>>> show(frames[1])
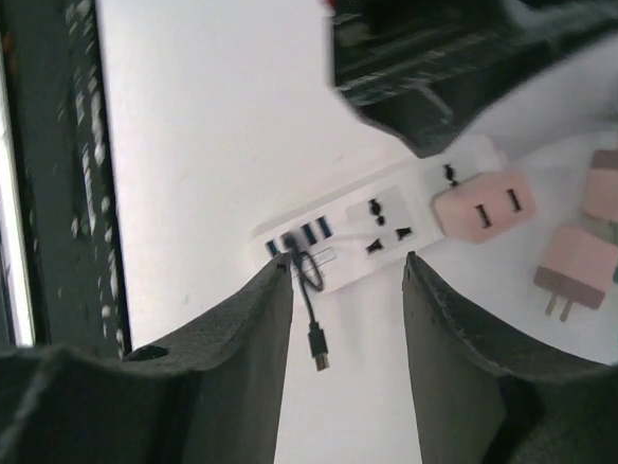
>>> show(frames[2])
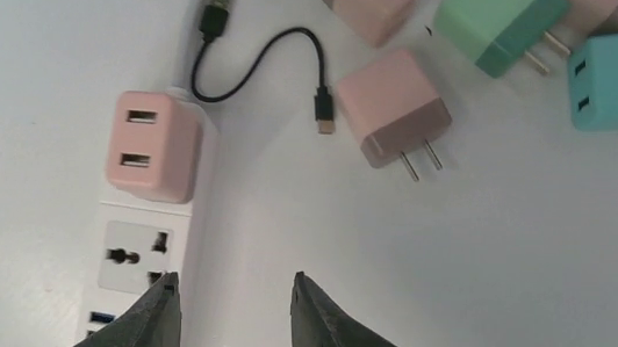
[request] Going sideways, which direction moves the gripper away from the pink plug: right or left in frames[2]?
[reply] right
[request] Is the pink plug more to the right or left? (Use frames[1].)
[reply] right
